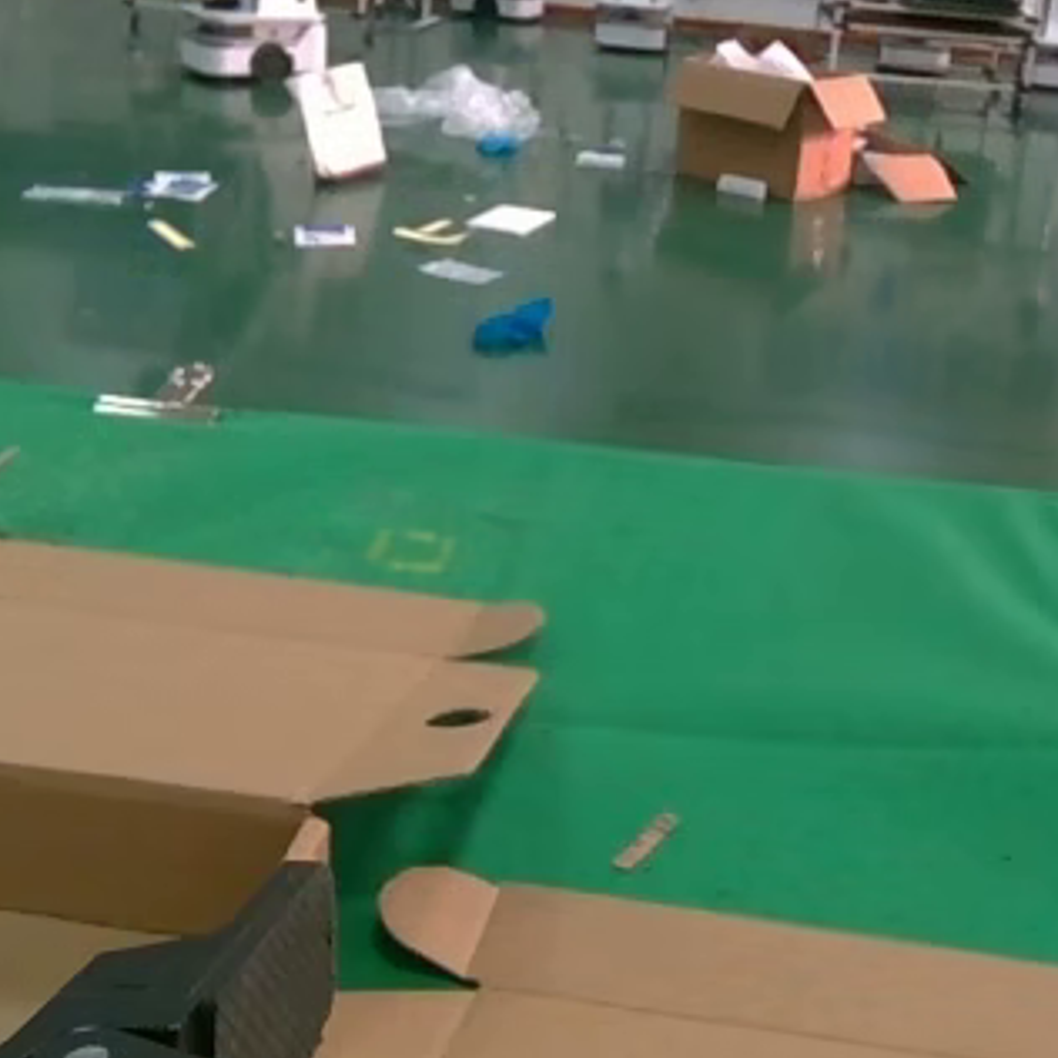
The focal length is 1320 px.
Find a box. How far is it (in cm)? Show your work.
Pixel: (765, 128)
Edges: (678, 122), (854, 141)
Apparent span = √((854 − 678)² + (141 − 122)²) = 177 px
Real span ≈ 60.5 cm
Depth = focal length × real span ÷ apparent span = 1320 × 60.5 ÷ 177 = 451.2 cm
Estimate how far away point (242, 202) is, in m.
3.809
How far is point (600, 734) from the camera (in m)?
0.543
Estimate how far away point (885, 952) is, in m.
0.443
